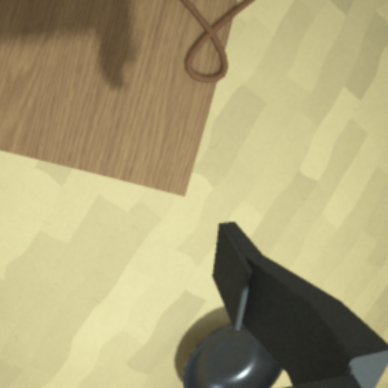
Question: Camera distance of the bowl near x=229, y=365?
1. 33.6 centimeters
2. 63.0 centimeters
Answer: 1

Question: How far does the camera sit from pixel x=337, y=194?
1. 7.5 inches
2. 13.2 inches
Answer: 2

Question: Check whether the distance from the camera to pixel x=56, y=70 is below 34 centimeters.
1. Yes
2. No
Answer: 1

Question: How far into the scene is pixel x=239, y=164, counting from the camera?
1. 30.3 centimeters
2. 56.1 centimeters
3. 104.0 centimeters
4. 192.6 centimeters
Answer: 1

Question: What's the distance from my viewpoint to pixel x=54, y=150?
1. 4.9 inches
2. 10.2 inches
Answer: 2

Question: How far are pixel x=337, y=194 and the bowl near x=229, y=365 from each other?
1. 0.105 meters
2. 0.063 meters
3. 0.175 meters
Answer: 3

